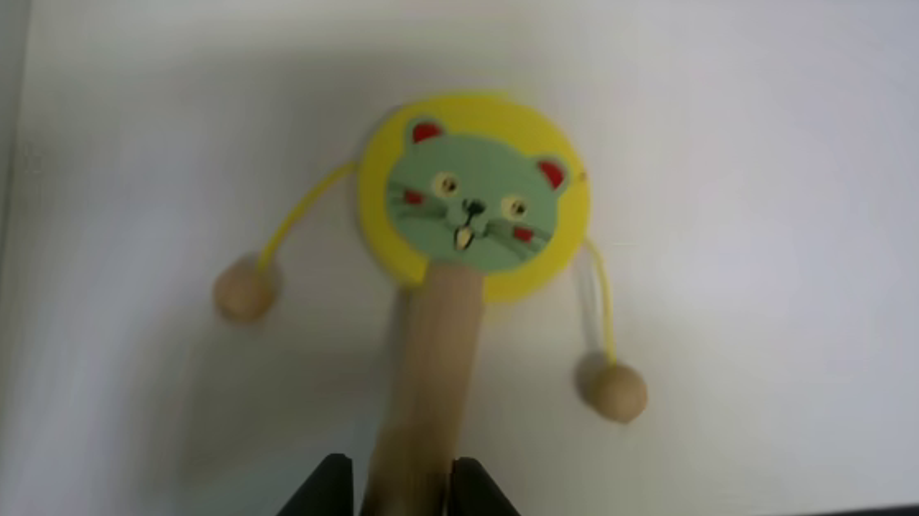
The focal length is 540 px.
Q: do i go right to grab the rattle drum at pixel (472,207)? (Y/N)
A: Y
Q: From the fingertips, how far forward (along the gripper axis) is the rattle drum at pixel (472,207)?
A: roughly 3.6 centimetres
